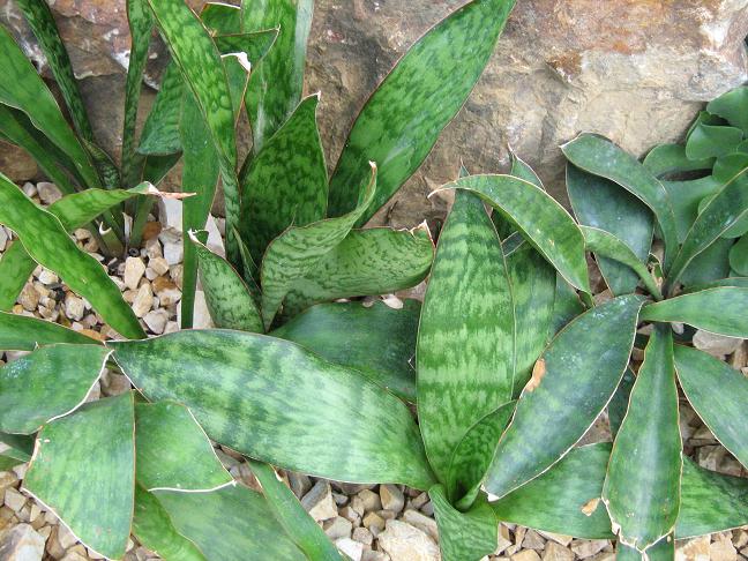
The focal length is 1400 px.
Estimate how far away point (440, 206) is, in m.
1.32
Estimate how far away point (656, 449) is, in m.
1.15
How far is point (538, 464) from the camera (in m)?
1.12
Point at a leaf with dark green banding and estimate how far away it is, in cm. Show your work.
Location: (281, 405)
Opposite edges: (110, 343), (426, 463)
Size in pixels = √((426 − 110)² + (463 − 343)²) = 338 px
Actual size ≈ 26.5 cm
Distance = focal length × actual size / size in pixels = 1400 × 26.5 / 338 = 109.8 cm
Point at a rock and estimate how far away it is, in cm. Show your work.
Location: (716, 343)
Opposite edges: (694, 339), (738, 346)
Size in pixels = √((738 − 694)² + (346 − 339)²) = 45 px
Actual size ≈ 4.2 cm
Distance = focal length × actual size / size in pixels = 1400 × 4.2 / 45 = 130.7 cm
